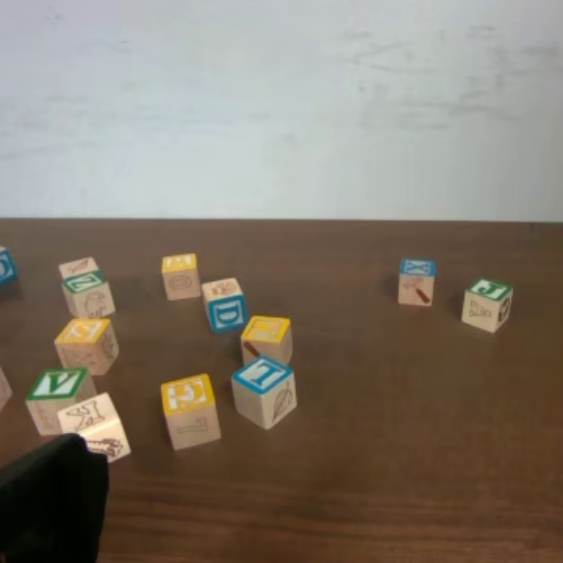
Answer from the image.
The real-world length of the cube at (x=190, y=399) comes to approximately 4.1 centimeters.
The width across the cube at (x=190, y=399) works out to 2.9 centimeters.
